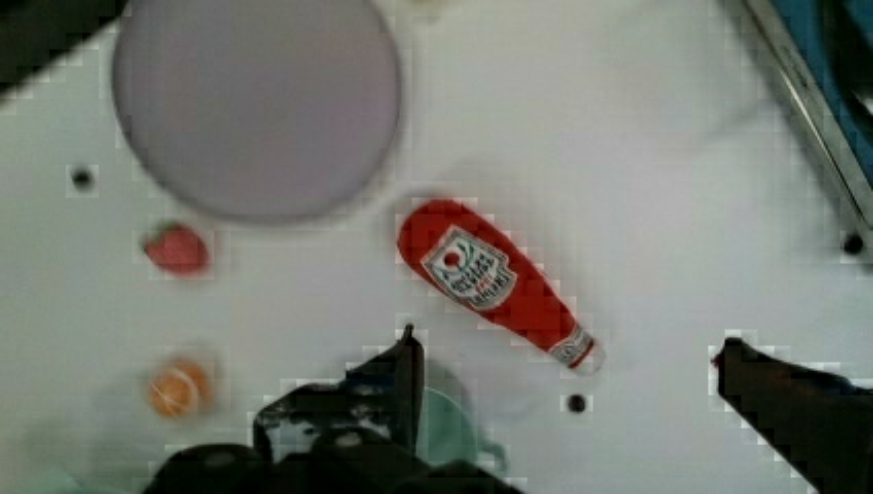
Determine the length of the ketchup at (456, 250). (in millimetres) 188 millimetres.
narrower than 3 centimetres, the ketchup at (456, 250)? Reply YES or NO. NO.
